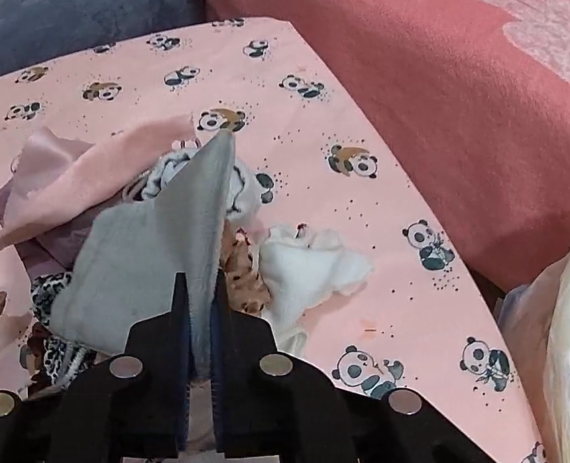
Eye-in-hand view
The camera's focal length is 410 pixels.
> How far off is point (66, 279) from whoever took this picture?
168 mm
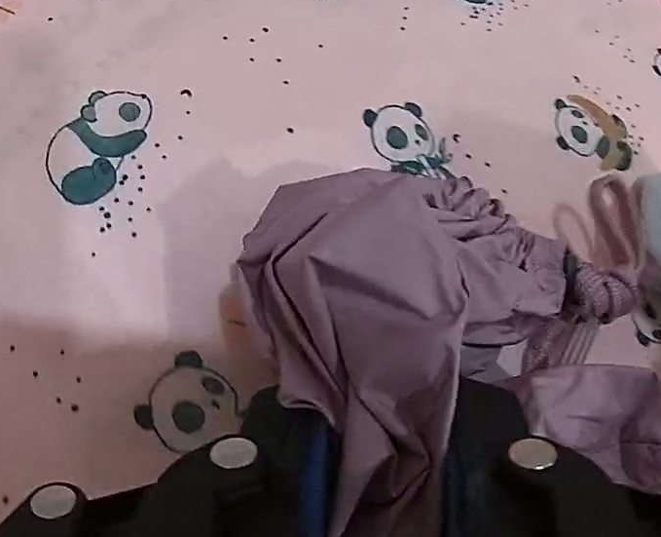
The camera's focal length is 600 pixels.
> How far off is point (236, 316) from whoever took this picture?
128 mm
